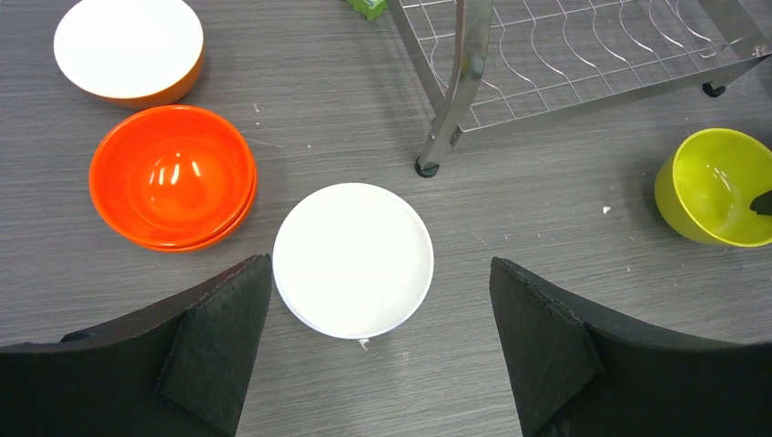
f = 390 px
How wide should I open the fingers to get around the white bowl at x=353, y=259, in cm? 11.8 centimeters.
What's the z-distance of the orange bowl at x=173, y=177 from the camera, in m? 0.311 meters.
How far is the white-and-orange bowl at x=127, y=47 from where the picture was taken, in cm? 34.4 centimeters.
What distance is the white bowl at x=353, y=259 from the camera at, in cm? 29.3 centimeters.
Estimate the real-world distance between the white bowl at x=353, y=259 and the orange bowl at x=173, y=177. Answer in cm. 15.9 centimeters.
